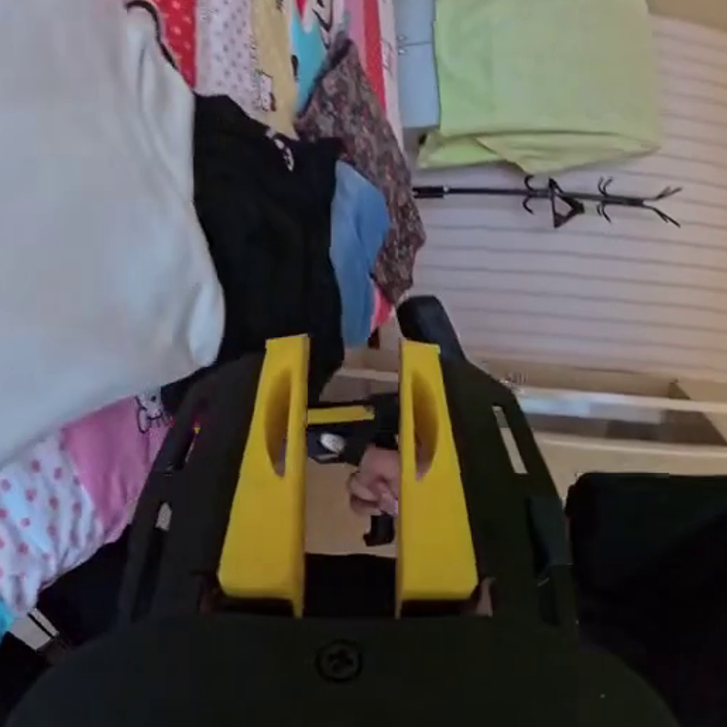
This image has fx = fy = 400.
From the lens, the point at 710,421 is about 148.8 cm away.
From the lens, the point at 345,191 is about 58.8 cm away.
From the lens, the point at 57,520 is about 21.3 cm away.
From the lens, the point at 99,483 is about 24.7 cm away.
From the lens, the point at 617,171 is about 159.8 cm away.
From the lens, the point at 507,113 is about 144.1 cm away.
